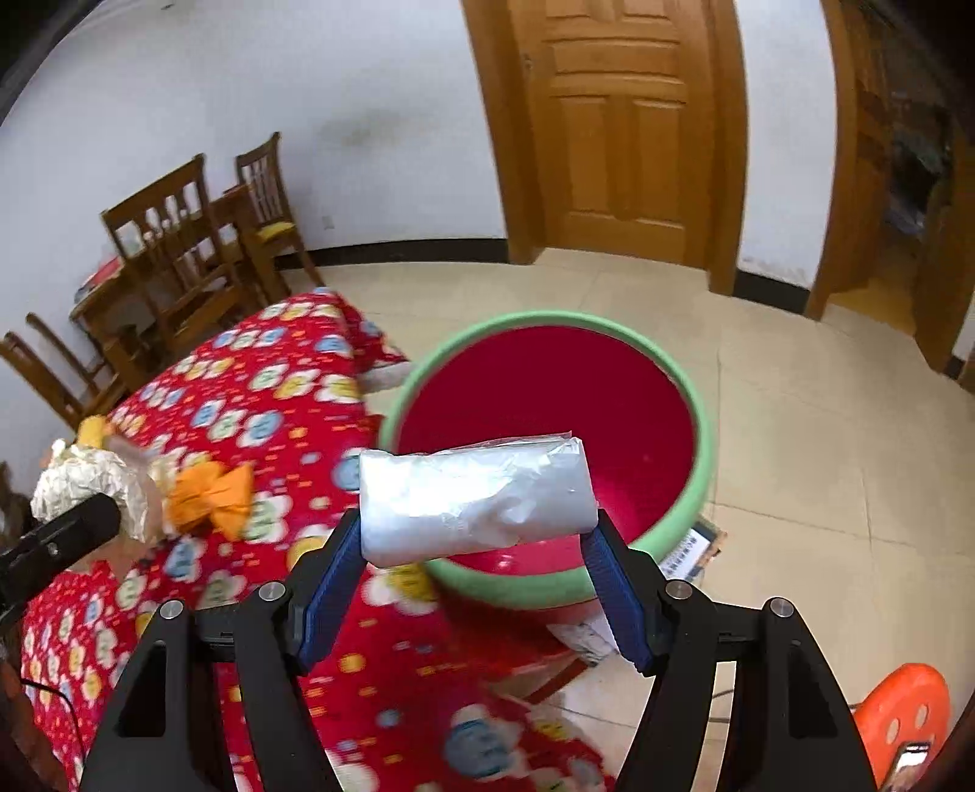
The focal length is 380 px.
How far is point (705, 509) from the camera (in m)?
0.70
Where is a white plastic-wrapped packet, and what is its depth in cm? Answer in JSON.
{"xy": [503, 493], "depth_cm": 9.7}
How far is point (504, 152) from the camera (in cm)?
123.8
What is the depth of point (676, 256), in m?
1.40
